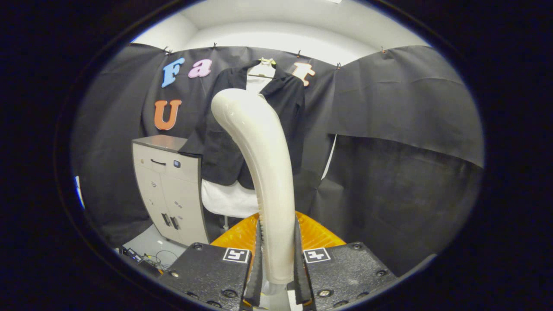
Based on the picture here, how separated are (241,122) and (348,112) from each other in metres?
0.909

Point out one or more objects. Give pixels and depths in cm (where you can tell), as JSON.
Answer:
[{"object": "pale hanger", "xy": [266, 65]}, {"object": "dark black jacket", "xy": [285, 104], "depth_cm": 57.3}]

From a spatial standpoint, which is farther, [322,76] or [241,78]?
[322,76]

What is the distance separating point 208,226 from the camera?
65.1 centimetres

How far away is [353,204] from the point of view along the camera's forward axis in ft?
2.561

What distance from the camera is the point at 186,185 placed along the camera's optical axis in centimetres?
53.9

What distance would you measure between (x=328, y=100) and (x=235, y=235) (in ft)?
4.040

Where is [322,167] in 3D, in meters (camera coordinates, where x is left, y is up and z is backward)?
(-0.364, -0.105, -1.155)

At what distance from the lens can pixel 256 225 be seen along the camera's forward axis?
105 mm

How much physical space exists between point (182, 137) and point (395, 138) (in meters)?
1.400

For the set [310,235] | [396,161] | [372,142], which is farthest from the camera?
[372,142]

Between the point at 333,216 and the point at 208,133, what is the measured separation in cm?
106.6

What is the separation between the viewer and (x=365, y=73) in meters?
0.597

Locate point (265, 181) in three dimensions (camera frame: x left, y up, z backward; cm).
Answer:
(1.1, -2.2, -10.6)

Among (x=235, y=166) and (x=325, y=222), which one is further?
(x=325, y=222)

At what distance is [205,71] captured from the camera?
815mm

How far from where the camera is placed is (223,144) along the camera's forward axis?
539mm

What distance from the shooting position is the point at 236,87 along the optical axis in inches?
20.33
